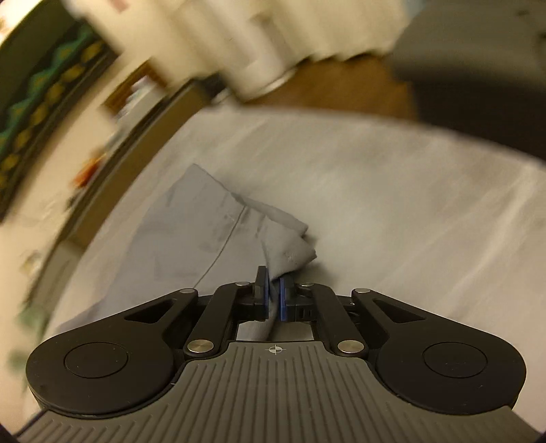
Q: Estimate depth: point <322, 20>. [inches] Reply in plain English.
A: About 44.7 in from the camera.
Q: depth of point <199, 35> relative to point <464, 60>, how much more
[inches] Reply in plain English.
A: Approximately 35.4 in.
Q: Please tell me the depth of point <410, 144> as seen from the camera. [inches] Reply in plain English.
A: About 7.2 in from the camera.
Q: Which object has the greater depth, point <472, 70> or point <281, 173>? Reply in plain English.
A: That's point <472, 70>.
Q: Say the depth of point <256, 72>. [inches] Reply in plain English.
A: Its depth is about 55.6 in.
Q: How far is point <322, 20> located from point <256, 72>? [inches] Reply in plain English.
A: Around 21.0 in.
